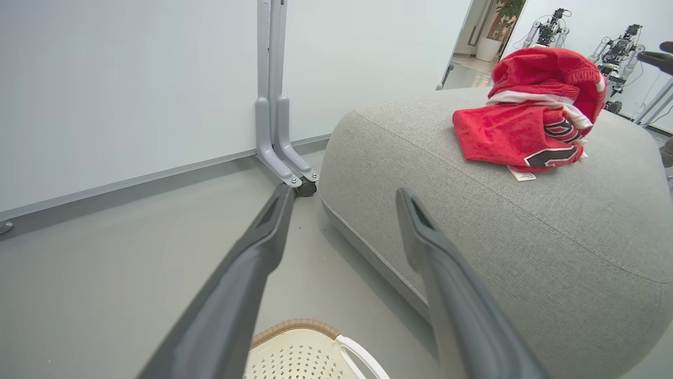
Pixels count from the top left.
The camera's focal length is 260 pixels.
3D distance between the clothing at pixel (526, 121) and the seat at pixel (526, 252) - 6.6 in
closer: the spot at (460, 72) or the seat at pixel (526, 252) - the seat at pixel (526, 252)
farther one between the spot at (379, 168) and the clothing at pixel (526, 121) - the spot at (379, 168)
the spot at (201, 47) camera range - 21.7 in
